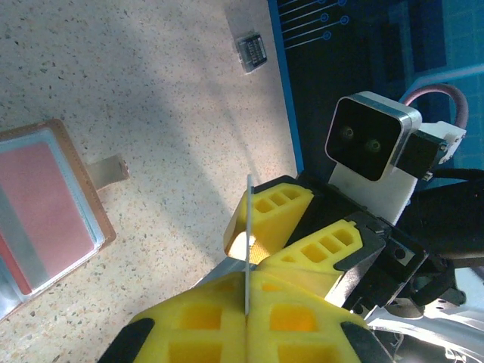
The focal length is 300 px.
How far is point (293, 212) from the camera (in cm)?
17.3
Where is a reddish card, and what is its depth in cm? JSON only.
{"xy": [41, 204], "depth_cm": 19.3}
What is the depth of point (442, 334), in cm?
35.0
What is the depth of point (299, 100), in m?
0.690
